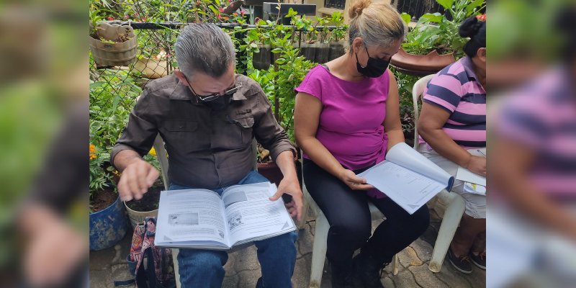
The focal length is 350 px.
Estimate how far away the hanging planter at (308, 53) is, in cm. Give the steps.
Edge pixels: (311, 44), (311, 61)
Real size ≈ 15.0 cm
Size in the image = 61 − 44 = 17 px
Distance from the camera = focal length × real size ÷ size in the image = 350 × 15.0 ÷ 17 = 308.8 cm
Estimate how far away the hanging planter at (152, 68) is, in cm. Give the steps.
Edge pixels: (132, 69), (168, 70)
Real size ≈ 37.1 cm
Size in the image = √((168 − 132)² + (70 − 69)²) = 36 px
Distance from the camera = focal length × real size ÷ size in the image = 350 × 37.1 ÷ 36 = 360.7 cm
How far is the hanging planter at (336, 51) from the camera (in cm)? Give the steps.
Edge pixels: (334, 42), (334, 59)
Real size ≈ 15.8 cm
Size in the image = 59 − 42 = 17 px
Distance from the camera = focal length × real size ÷ size in the image = 350 × 15.8 ÷ 17 = 325.3 cm
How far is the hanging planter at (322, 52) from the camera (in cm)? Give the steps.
Edge pixels: (321, 43), (321, 63)
Real size ≈ 18.0 cm
Size in the image = 63 − 43 = 20 px
Distance from the camera = focal length × real size ÷ size in the image = 350 × 18.0 ÷ 20 = 315.0 cm
